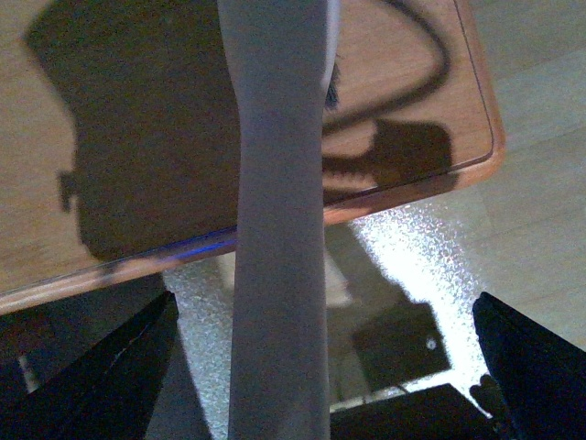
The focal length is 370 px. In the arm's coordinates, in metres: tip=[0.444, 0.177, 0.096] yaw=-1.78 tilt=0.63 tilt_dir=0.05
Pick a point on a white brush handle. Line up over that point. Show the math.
White brush handle: pixel (276, 230)
Where the gripper would land: (321, 306)
Gap right in the image ≈ -0.012 m
Gap up in the image ≈ 0.020 m
Image right, in the arm's axes = (cos(yaw), sin(yaw)) = (cos(-1.78), sin(-1.78)) = (-0.208, -0.978)
Image up, in the arm's axes = (-sin(yaw), cos(yaw)) = (0.978, -0.208)
Move = gap right * image right + gap up * image up = -0.012 * (-0.208, -0.978) + 0.020 * (0.978, -0.208) = (0.022, 0.008) m
Goal = tip + move = (0.444, 0.177) + (0.022, 0.008) = (0.466, 0.185) m
Distance to move = sqrt(0.022^2 + 0.008^2) = 0.023 m
Already lined up (within 0.02 m)? 0.023 >= 0.02, so no
